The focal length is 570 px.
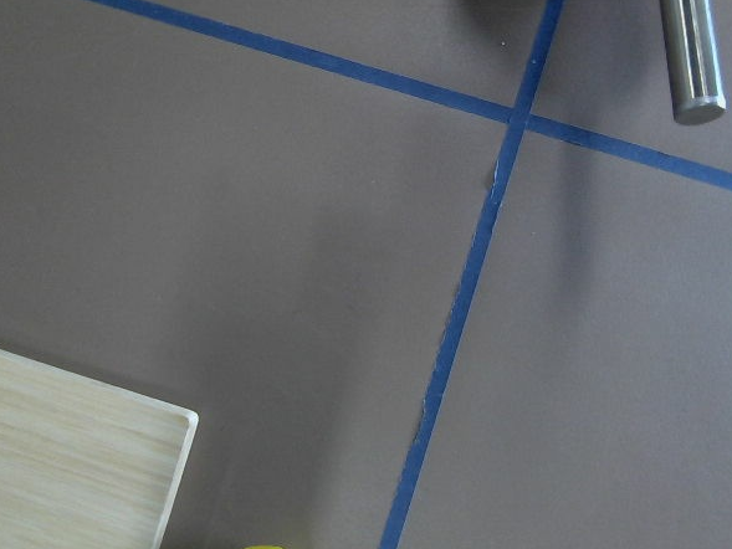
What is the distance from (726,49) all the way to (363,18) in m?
0.227

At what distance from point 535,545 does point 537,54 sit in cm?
29.9

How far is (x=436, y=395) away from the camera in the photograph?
345mm

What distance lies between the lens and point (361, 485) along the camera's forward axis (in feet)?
1.129

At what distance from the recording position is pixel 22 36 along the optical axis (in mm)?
365

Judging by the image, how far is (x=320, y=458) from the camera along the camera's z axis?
1.134ft

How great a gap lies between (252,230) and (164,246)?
55 millimetres

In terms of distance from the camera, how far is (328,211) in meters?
0.353

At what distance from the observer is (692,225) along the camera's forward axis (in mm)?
347

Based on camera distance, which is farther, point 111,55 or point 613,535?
point 111,55

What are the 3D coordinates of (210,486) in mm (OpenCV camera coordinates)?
(-93, 127, 346)

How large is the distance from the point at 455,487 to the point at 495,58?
0.263 metres

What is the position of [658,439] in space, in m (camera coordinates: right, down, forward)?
(0.174, 0.098, 0.341)

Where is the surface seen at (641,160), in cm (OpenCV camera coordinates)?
(16.9, -7.0, 34.9)

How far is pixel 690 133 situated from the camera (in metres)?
0.349

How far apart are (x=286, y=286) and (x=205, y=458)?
115 mm

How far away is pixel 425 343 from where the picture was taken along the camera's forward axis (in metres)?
0.347

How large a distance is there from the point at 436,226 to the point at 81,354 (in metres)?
0.231

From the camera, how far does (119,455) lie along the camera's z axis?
1.117ft

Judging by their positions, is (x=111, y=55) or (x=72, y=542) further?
(x=111, y=55)
